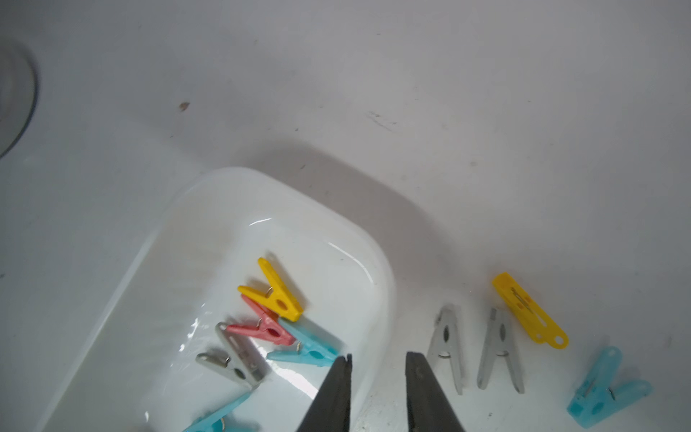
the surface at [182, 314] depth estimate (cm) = 20.5
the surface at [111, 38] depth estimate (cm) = 26.6
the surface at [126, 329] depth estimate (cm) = 16.9
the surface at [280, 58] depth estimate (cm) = 24.8
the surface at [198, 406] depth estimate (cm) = 19.8
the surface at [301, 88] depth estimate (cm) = 24.1
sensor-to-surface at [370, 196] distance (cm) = 21.8
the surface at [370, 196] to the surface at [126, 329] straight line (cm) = 20.4
